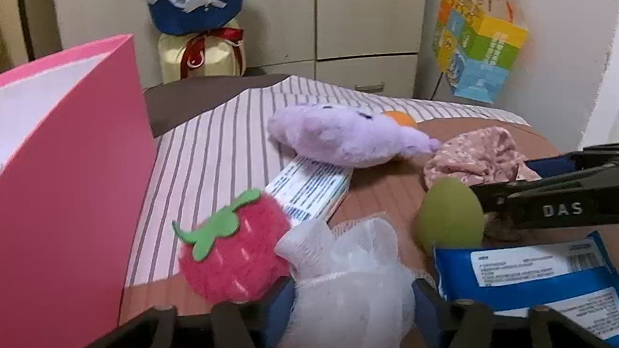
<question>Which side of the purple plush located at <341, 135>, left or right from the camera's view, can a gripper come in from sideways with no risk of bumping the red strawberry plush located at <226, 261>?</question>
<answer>Right.</answer>
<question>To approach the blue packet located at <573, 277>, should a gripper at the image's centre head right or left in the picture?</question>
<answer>Right.</answer>
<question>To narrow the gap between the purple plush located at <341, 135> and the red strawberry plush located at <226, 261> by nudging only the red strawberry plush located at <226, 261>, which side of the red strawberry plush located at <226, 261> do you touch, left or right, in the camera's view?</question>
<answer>Left.</answer>
